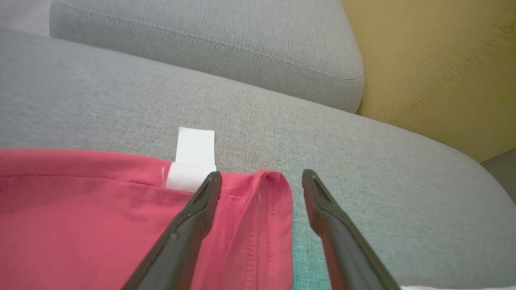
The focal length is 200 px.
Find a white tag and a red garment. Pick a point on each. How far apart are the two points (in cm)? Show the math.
White tag: at (192, 166), depth ≈ 12.0 cm
Red garment: at (90, 208), depth ≈ 10.1 cm
Offset in the image plane ≈ 5.2 cm
Depth offset = 12.0 - 10.1 = 1.9 cm
Distance = sqrt(offset in the image plane^2 + depth offset^2) = sqrt(5.2^2 + 1.9^2) = 5.5 cm
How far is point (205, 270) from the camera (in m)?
0.097
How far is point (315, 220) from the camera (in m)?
0.083
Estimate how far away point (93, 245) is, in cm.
9.0
